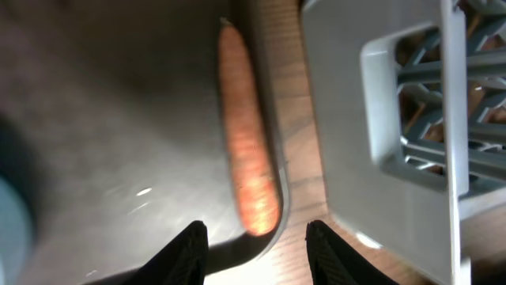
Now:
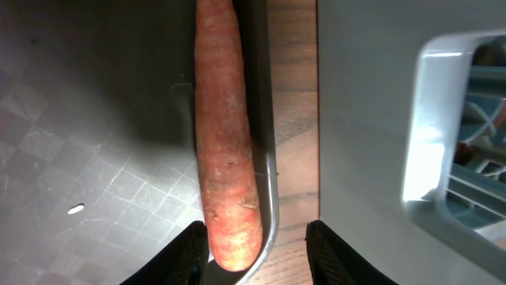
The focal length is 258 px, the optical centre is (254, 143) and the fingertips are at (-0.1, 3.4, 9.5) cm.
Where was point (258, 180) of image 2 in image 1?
[272, 160]
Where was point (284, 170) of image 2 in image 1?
[292, 159]
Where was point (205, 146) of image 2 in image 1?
[231, 136]
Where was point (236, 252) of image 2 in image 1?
[258, 216]
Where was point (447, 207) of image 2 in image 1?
[402, 157]
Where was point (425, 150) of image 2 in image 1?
[379, 118]
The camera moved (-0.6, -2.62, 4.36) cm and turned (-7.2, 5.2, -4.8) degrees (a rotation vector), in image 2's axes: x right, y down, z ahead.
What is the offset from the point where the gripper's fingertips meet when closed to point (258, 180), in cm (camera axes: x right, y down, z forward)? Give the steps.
Match in image 1: (272, 160)
Lens distortion: small
Without the rotation = (272, 160) rotated by (7.2, -5.2, 4.8) degrees = (248, 128)
Shift in y = 128 − 180 = -52 px
Pixels from centre = 128 − 143 = -15 px
Depth = (focal length × move down − pixels from centre × move ahead) / shift = (258 × (-2.62) − (-15) × 4.36) / (-52) = (-675.96 − (-65.4)) / (-52) = -610.56 / (-52) = 11.7 cm
Right of the camera = (x − centre x) × depth / focal length = (258 − 254) × 11.7 / 258 = 0.2 cm
Down from the camera = (y − centre y) × depth / focal length = (180 − 143) × 11.7 / 258 = 1.7 cm
Offset = (right, down, depth) − fingertips = (0.2, 1.7, 11.7) − (-0.1, 3.4, 9.5) = (0.3, -1.7, 2.2) cm
Between the fingers? no
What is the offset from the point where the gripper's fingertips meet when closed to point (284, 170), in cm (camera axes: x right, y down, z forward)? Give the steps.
Match in image 1: (292, 159)
Lens distortion: small
Without the rotation = (292, 159) rotated by (7.2, -5.2, 4.8) degrees = (268, 129)
Shift in y = 129 − 170 = -41 px
Pixels from centre = 129 − 143 = -14 px
Depth = (focal length × move down − pixels from centre × move ahead) / shift = (258 × (-2.62) − (-14) × 4.36) / (-41) = (-675.96 − (-61.04)) / (-41) = -614.92 / (-41) = 15.0 cm
Right of the camera = (x − centre x) × depth / focal length = (284 − 254) × 15.0 / 258 = 1.7 cm
Down from the camera = (y − centre y) × depth / focal length = (170 − 143) × 15.0 / 258 = 1.6 cm
Offset = (right, down, depth) − fingertips = (1.7, 1.6, 15.0) − (-0.1, 3.4, 9.5) = (1.8, -1.8, 5.5) cm
Between the fingers? no
